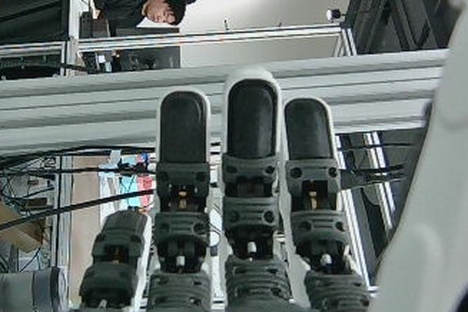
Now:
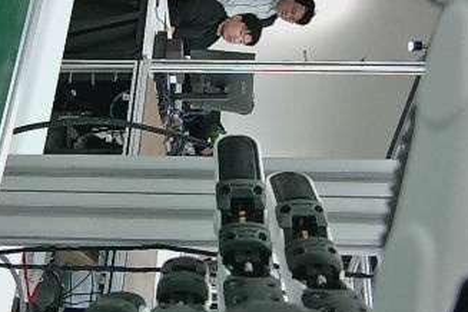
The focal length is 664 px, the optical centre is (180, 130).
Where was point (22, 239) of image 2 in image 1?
out of view
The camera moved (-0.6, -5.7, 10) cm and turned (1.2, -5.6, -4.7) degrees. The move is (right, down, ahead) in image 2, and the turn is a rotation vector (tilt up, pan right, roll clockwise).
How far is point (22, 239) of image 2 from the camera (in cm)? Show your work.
Match in image 1: out of view, so can't triangulate
Estimated depth: about 45.5 cm
